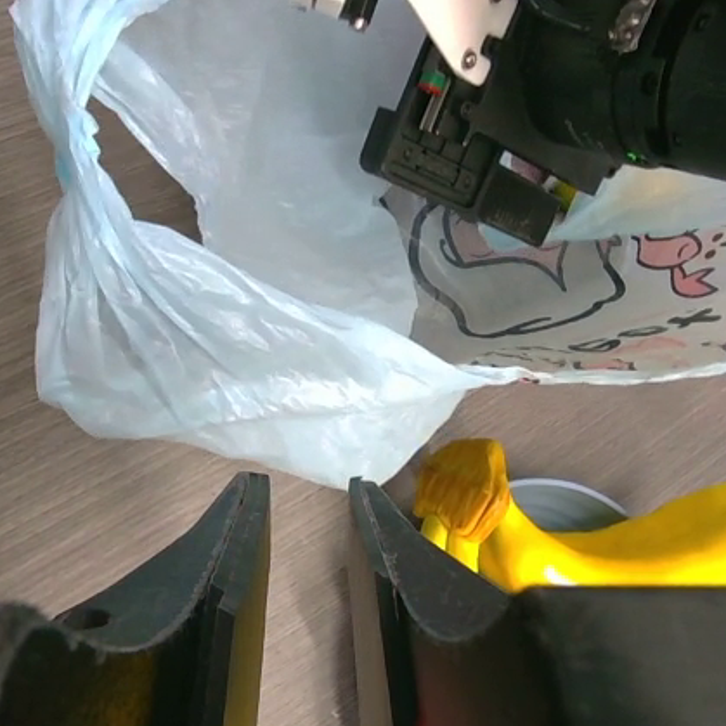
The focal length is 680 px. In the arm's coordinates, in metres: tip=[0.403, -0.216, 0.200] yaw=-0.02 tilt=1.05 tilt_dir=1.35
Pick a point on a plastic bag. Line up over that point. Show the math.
Plastic bag: pixel (259, 345)
Going straight down, the gripper lands at: (182, 499)
Gap right in the image ~ -0.007 m (measured in the arm's xy plane; from this camera angle, the point appears right of the landing spot)
Gap up in the image ~ 0.037 m
Image right, in the arm's axes = (cos(yaw), sin(yaw)) = (cos(-0.02), sin(-0.02)) = (1.000, -0.020)
Image up, in the arm's axes = (-sin(yaw), cos(yaw)) = (0.020, 1.000)
Move = gap right * image right + gap up * image up = -0.007 * (1.000, -0.020) + 0.037 * (0.020, 1.000) = (-0.006, 0.037) m
Target = tip + move = (0.403, -0.216) + (-0.006, 0.037) = (0.397, -0.179) m
Distance to move = sqrt((-0.006)**2 + 0.037**2) = 0.037 m
Lined up before moving (within 0.02 m)? 0.037 >= 0.02, so no
